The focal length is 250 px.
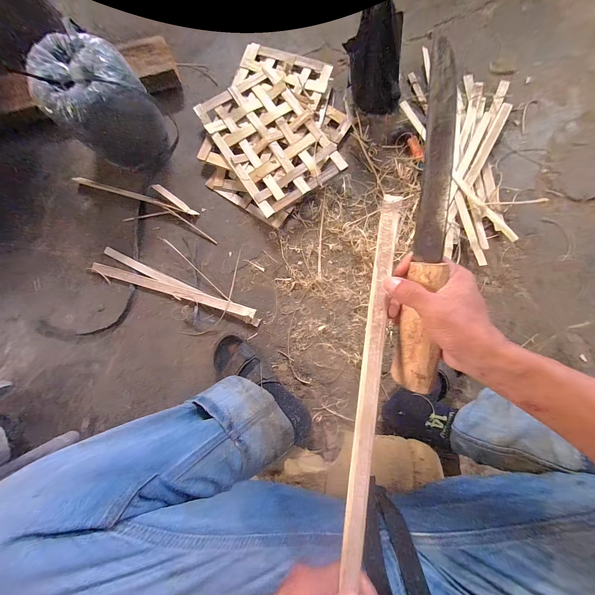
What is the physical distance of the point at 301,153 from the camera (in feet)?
1.973

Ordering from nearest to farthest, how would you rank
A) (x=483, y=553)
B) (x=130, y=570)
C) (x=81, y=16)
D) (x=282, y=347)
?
1. (x=130, y=570)
2. (x=483, y=553)
3. (x=282, y=347)
4. (x=81, y=16)

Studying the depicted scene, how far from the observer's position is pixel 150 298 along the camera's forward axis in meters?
0.603

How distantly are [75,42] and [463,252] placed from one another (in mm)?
893

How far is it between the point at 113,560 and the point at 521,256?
0.868m

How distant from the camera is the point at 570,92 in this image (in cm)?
66.2

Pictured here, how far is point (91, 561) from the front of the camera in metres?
0.198

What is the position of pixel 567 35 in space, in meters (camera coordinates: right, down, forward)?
(0.755, -0.733, 0.702)

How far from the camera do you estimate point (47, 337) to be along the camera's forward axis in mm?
607

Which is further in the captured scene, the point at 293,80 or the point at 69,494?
the point at 293,80

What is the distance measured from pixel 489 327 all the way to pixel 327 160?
553mm

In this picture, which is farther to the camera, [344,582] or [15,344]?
[15,344]

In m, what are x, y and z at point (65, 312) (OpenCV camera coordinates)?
(-0.566, 0.036, 0.612)

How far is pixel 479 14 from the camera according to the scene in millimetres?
703

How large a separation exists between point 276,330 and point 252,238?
0.236m

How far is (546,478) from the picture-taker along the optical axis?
0.307 m

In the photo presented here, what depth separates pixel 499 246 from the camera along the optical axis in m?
0.612

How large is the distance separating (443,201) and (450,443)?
40.4 cm

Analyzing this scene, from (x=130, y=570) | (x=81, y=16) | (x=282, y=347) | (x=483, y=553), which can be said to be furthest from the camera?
(x=81, y=16)

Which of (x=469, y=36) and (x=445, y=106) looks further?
(x=469, y=36)

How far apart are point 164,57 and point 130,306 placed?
64.0 cm

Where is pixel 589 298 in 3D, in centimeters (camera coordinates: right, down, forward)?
(69.1, 0.2, 59.3)

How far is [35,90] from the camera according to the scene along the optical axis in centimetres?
46.2
